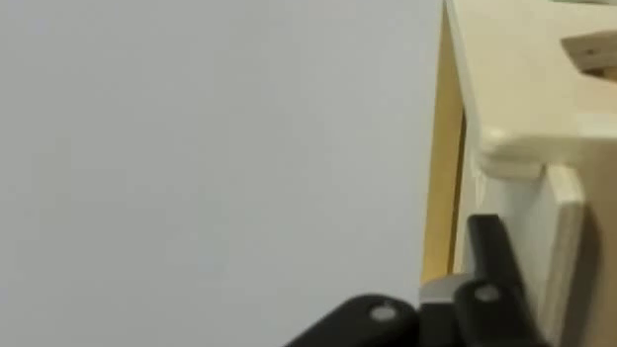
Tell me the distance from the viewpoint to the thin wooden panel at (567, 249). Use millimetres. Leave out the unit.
110
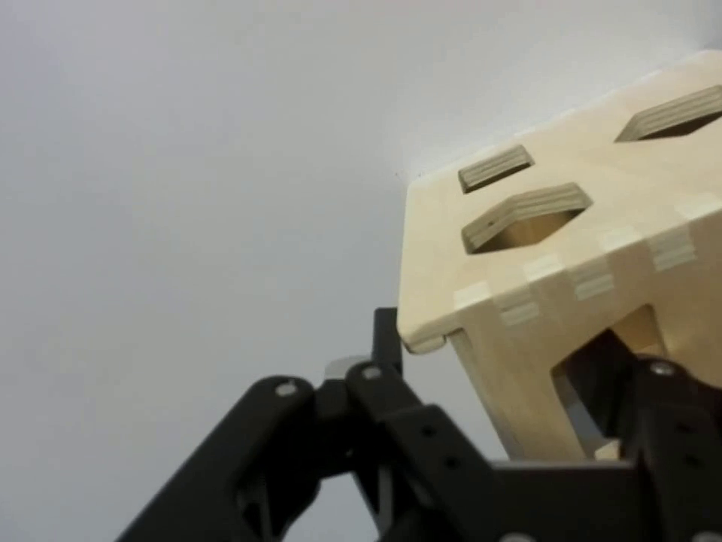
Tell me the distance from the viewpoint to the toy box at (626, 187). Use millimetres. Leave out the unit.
155
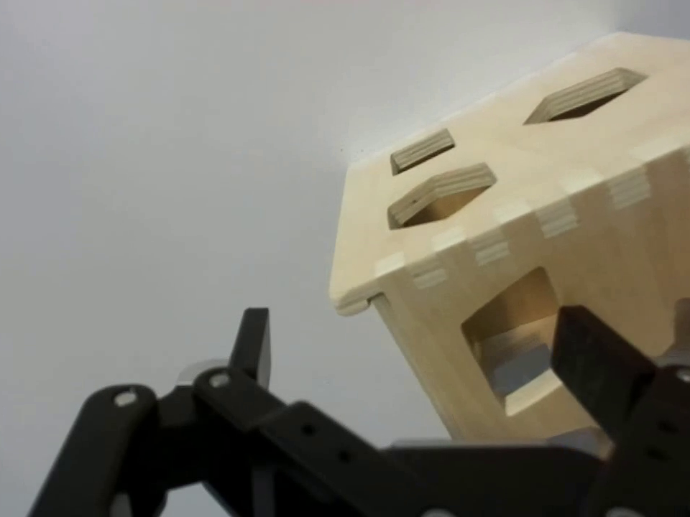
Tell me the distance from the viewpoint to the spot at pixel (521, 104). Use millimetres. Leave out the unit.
234
